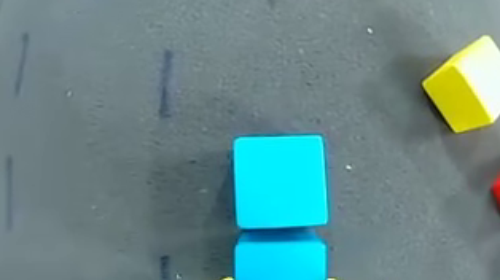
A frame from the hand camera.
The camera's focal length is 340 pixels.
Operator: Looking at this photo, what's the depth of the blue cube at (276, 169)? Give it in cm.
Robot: Approximately 10.8 cm.
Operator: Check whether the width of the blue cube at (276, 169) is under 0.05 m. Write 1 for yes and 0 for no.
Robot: 1
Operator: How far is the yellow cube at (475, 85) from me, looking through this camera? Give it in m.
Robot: Its depth is about 0.120 m.
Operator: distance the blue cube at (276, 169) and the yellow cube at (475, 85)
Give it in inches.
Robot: approx 3.5 in
